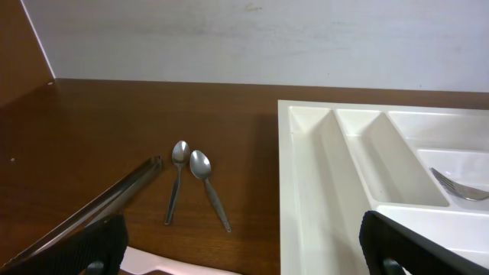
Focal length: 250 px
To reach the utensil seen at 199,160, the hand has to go left.
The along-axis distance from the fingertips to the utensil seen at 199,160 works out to 0.227 m.
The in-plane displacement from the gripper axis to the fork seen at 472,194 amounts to 0.296 m to the right and 0.135 m down.
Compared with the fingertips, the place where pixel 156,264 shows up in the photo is lower.
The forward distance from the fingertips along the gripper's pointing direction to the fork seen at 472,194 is 0.185 m.
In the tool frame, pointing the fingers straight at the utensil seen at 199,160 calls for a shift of 0.064 m to the left and 0.109 m down.
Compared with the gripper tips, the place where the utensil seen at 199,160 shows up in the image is higher.
